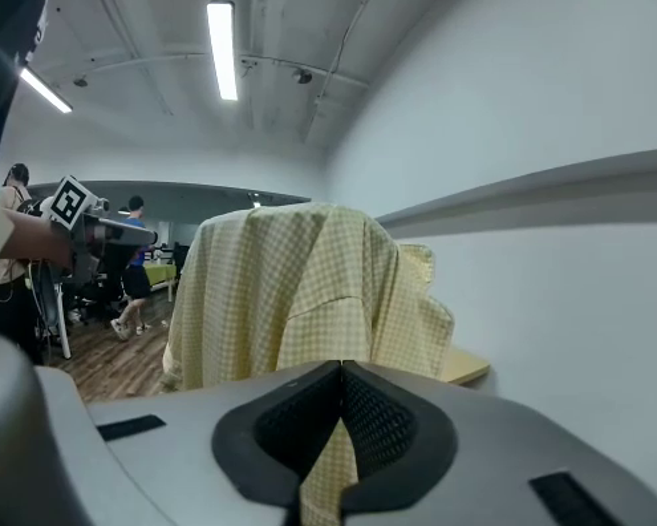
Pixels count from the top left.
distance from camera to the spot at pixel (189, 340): 24.1 cm
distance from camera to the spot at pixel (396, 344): 19.6 cm
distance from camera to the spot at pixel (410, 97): 110.1 cm
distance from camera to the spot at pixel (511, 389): 55.9 cm
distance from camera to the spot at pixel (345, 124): 243.3 cm
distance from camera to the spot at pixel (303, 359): 15.3 cm
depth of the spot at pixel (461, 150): 75.9 cm
